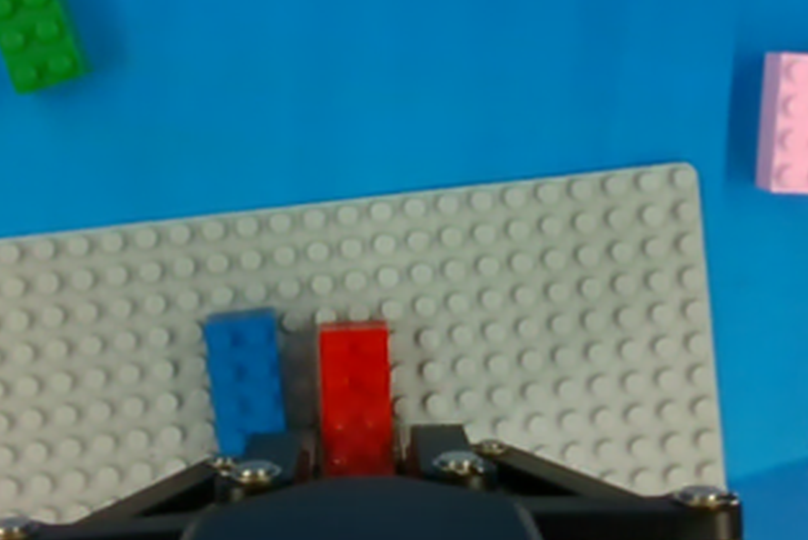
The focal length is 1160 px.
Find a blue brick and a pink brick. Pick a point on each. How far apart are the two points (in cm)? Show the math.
Blue brick: at (241, 332), depth ~ 26.8 cm
Pink brick: at (804, 89), depth ~ 26.9 cm
Difference in the image plane ~ 14.1 cm
Depth difference = 26.9 - 26.8 = 0.1 cm
Total distance = sqrt(difference in the image plane**2 + depth difference**2) = sqrt(14.1**2 + 0.1**2) = 14.1 cm
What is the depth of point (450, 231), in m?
0.28
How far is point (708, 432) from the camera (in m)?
0.28
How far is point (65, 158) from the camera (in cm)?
27.6
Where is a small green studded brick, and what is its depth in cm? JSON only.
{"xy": [45, 60], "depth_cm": 26.6}
